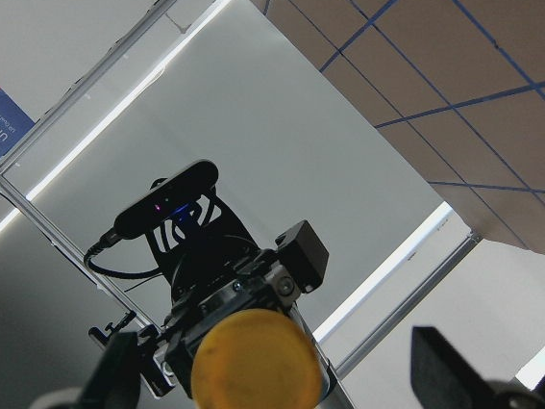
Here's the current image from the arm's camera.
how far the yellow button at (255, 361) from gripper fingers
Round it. 3 cm
